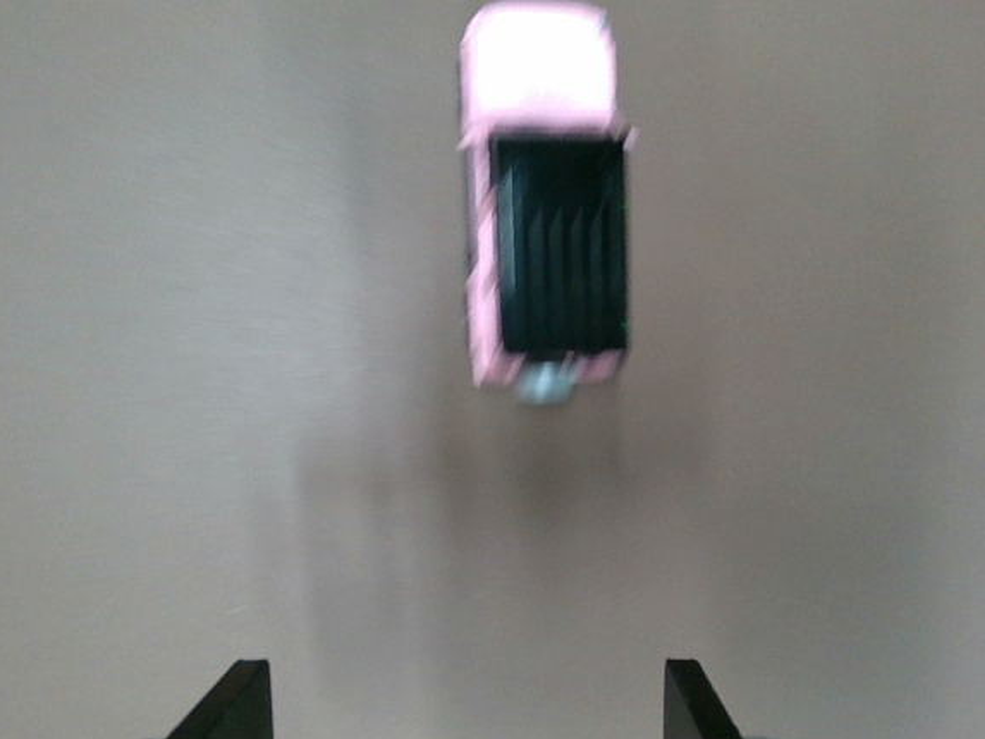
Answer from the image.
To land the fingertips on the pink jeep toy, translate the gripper 2 cm right, 14 cm up and 4 cm forward.
